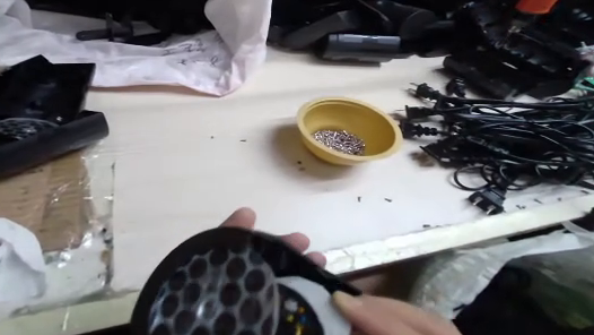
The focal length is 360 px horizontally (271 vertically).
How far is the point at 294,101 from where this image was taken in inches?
18.45

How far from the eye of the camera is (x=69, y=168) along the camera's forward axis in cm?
34.0

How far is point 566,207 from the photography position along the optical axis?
46.2 cm

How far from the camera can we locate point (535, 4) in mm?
439

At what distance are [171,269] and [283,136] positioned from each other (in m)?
0.28

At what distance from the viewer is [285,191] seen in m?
0.39

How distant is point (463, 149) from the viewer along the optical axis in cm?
45.2

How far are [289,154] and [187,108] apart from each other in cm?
14.1

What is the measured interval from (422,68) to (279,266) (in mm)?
535

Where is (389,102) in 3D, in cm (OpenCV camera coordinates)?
(12.6, -11.5, 50.2)

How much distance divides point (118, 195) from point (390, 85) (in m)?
0.41

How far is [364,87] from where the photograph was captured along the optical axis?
0.52 m

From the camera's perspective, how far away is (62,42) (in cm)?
40.2

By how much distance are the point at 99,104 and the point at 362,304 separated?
0.37 metres

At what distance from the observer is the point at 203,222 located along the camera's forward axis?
0.35 m

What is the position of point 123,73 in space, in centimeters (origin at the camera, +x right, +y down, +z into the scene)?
(-21.7, -14.7, 40.5)

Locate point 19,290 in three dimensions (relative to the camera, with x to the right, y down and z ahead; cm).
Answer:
(-20.1, 11.5, 28.3)

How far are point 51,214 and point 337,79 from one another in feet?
1.34
